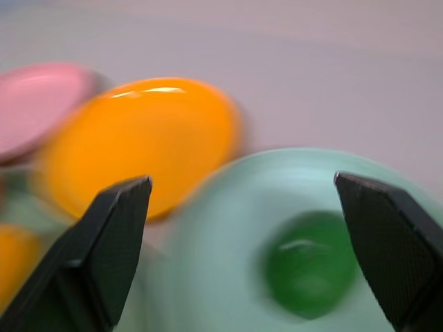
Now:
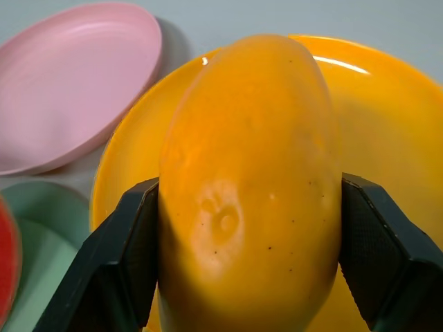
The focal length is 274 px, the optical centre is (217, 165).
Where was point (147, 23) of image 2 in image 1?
[88, 82]
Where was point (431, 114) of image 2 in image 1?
[233, 118]
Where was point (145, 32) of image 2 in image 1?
[87, 87]
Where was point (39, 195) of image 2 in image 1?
[9, 186]
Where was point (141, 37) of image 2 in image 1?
[84, 90]
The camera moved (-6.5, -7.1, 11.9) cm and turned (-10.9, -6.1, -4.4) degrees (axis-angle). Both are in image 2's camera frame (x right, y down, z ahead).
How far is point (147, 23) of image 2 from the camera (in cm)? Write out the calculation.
Same point in image 1: (88, 82)
Lens distortion: small
Without the rotation = (88, 82) rotated by (10.9, 6.1, 4.4) degrees = (122, 17)
Shift in x = 122 - 147 = -25 px
Pixels from centre = 122 - 217 = -95 px
Depth = (focal length · move right - pixels from centre · move ahead) / shift = (274 · (-6.5) - (-95) · 11.9) / (-25) = (-1781 - (-1130.5)) / (-25) = -650.5 / (-25) = 26.0 cm
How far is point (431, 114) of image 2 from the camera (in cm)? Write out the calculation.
Same point in image 1: (233, 118)
Lens distortion: small
Without the rotation = (233, 118) rotated by (10.9, 6.1, 4.4) degrees = (270, 63)
Shift in x = 270 - 431 = -161 px
Pixels from centre = 270 - 217 = 53 px
Depth = (focal length · move right - pixels from centre · move ahead) / shift = (274 · (-6.5) - 53 · 11.9) / (-161) = (-1781 - 630.7) / (-161) = -2411.7 / (-161) = 15.0 cm
